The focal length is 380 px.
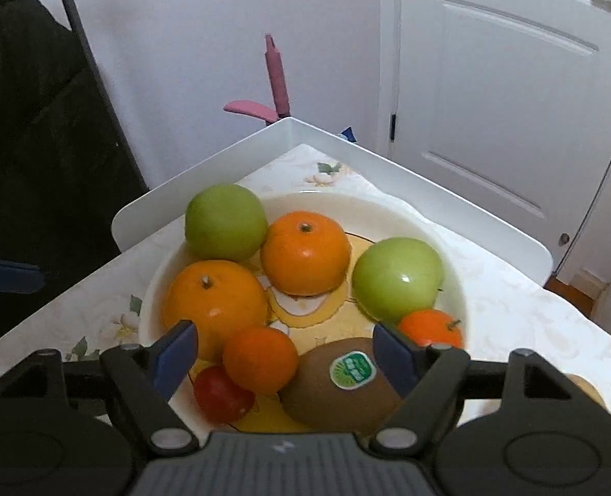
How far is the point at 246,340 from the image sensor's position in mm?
184

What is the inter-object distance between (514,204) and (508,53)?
0.504 meters

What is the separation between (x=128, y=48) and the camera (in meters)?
0.601

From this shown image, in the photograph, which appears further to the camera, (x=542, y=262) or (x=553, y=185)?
(x=553, y=185)

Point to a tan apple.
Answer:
(587, 389)

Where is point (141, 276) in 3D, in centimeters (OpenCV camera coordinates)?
(-12.3, 2.2, 27.0)

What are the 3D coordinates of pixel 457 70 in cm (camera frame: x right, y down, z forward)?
(47.3, -53.6, 102.2)

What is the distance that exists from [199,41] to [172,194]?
57.3cm

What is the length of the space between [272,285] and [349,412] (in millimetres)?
104

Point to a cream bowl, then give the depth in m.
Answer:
(453,280), 0.228 m

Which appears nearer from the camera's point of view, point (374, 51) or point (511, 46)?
point (511, 46)

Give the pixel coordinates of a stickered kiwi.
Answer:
[340, 383]

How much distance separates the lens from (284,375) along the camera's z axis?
0.582 feet

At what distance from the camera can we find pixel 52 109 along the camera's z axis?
440mm

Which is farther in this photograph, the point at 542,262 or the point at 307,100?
the point at 307,100

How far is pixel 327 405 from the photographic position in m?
0.174

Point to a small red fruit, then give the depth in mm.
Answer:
(221, 393), 185 mm

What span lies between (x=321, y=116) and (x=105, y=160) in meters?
0.722

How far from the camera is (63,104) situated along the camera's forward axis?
1.497ft

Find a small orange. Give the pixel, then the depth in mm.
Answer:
(259, 358), 177 mm

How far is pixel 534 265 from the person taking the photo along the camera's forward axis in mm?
244

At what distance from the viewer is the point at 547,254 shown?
23.3 centimetres
